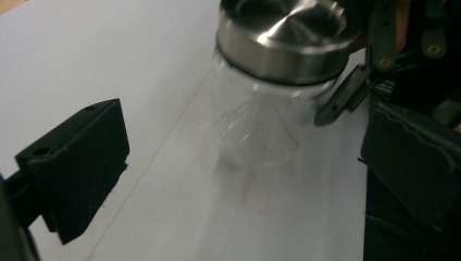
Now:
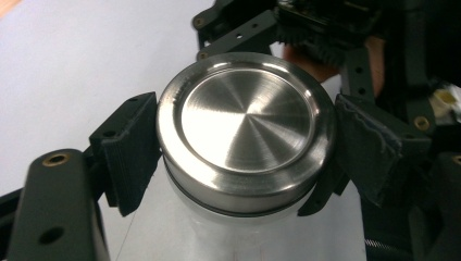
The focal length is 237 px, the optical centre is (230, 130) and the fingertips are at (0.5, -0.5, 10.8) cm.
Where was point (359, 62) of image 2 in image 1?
[387, 16]
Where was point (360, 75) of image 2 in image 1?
[385, 28]
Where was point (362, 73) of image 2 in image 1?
[388, 25]
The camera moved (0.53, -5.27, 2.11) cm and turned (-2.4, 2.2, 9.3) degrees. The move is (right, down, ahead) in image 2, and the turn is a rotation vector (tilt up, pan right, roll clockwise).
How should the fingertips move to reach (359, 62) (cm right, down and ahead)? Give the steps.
Match in image 1: (387, 16)
Lens distortion: small
With the camera's turn undone = (387, 16) rotated by (2.4, -2.2, -9.3) degrees = (357, -17)
Parallax in y = -17 - 62 = -79 px
Pixels from centre = -17 - 130 = -147 px
Depth = (focal length × move down - pixels from centre × move ahead) / parallax = (237 × (-5.27) - (-147) × 2.11) / (-79) = (-1248.99 - (-310.17)) / (-79) = -938.82 / (-79) = 11.9 cm
Right of the camera = (x - centre x) × depth / focal length = (359 - 230) × 11.9 / 237 = 6.5 cm
Down from the camera = (y - centre y) × depth / focal length = (62 - 130) × 11.9 / 237 = -3.4 cm
Offset = (right, down, depth) - fingertips = (6.5, -3.4, 11.9) - (0.5, -0.5, 10.8) = (6.0, -2.9, 1.1) cm
Between the fingers? no
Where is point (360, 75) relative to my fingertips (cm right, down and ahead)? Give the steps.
Match in image 1: (385, 28)
Lens distortion: small
With the camera's turn undone = (385, 28) rotated by (2.4, -2.2, -9.3) degrees = (356, -5)
Parallax in y = -5 - 75 = -80 px
Pixels from centre = -5 - 130 = -135 px
Depth = (focal length × move down - pixels from centre × move ahead) / parallax = (237 × (-5.27) - (-135) × 2.11) / (-80) = (-1248.99 - (-284.85)) / (-80) = -964.14 / (-80) = 12.1 cm
Right of the camera = (x - centre x) × depth / focal length = (360 - 230) × 12.1 / 237 = 6.6 cm
Down from the camera = (y - centre y) × depth / focal length = (75 - 130) × 12.1 / 237 = -2.8 cm
Offset = (right, down, depth) - fingertips = (6.6, -2.8, 12.1) - (0.5, -0.5, 10.8) = (6.1, -2.3, 1.3) cm
Between the fingers? no
